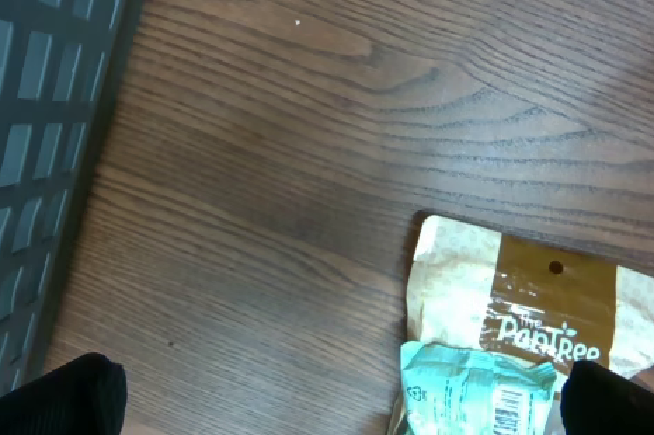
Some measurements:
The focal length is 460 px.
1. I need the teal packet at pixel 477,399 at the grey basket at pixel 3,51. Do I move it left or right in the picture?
left
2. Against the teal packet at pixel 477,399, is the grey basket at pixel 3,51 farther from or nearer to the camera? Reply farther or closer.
closer
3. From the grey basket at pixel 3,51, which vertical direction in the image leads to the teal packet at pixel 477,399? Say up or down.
down
